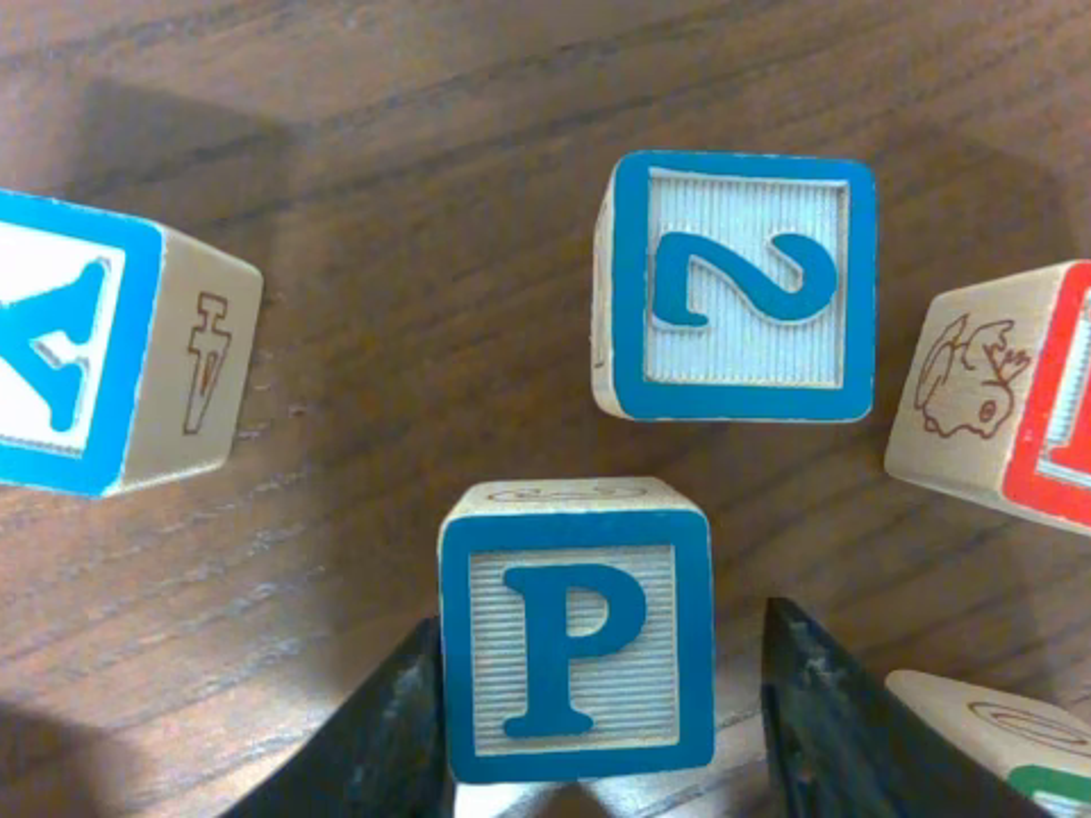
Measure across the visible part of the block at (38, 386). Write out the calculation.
True size ≈ 3.0 cm
Opposite edges: (21, 486), (71, 206)
Size in pixels = √((71 − 21)² + (486 − 206)²) = 284 px
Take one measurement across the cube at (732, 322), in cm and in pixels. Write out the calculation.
True size ≈ 3.0 cm
Opposite edges: (731, 418), (736, 155)
Size in pixels = √((736 − 731)² + (418 − 155)²) = 263 px
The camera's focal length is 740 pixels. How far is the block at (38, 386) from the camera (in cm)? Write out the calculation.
Depth = focal length × true size ÷ size in pixels = 740 × 3.0 ÷ 284 = 7.8 cm
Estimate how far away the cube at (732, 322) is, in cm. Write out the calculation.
Depth = focal length × true size ÷ size in pixels = 740 × 3.0 ÷ 263 = 8.4 cm
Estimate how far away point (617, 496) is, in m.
0.091
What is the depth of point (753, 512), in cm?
11.3
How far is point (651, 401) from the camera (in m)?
0.081
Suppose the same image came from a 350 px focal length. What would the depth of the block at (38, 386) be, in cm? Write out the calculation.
Depth = focal length × true size ÷ size in pixels = 350 × 3.0 ÷ 284 = 3.7 cm
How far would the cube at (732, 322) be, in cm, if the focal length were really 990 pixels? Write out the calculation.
Depth = focal length × true size ÷ size in pixels = 990 × 3.0 ÷ 263 = 11.3 cm
